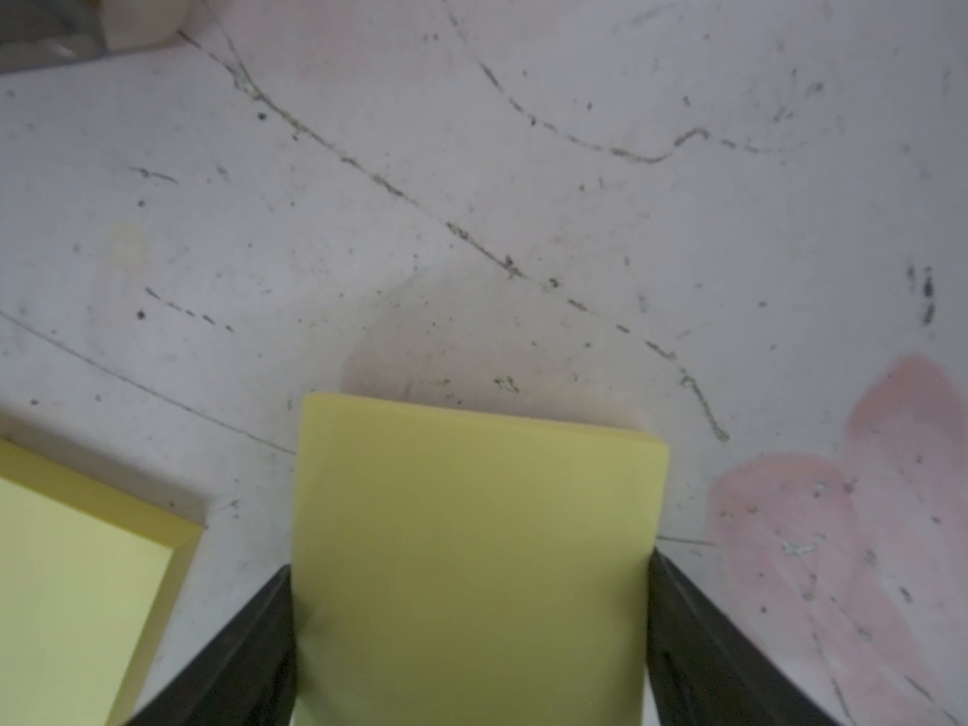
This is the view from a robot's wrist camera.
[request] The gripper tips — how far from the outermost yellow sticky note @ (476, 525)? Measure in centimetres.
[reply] 2.2
